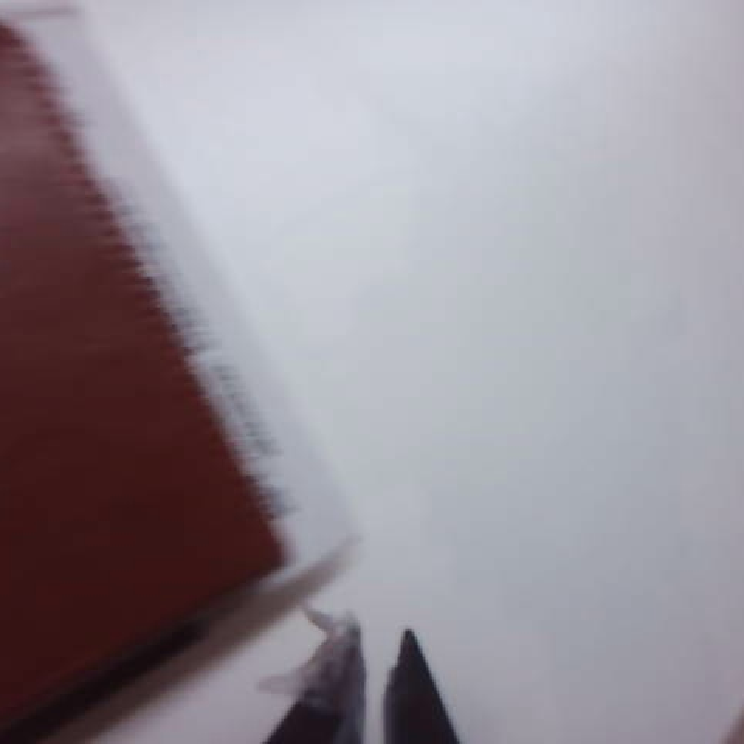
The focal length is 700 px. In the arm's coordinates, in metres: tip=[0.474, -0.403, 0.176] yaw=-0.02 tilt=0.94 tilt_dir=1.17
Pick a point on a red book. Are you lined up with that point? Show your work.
Red book: at (78, 374)
Where the gripper would land if it went straight down: (204, 635)
Gap right in the image ≈ -0.043 m
Gap up in the image ≈ 0.054 m
Image right, in the arm's axes = (cos(yaw), sin(yaw)) = (cos(-0.02), sin(-0.02)) = (1.000, -0.020)
Image up, in the arm's axes = (-sin(yaw), cos(yaw)) = (0.020, 1.000)
Move = gap right * image right + gap up * image up = -0.043 * (1.000, -0.020) + 0.054 * (0.020, 1.000) = (-0.042, 0.055) m
Goal = tip + move = (0.474, -0.403) + (-0.042, 0.055) = (0.432, -0.348) m
Distance to move = sqrt((-0.042)^2 + 0.055^2) = 0.069 m
Lined up (within 0.02 m)? 0.069 >= 0.02, so no
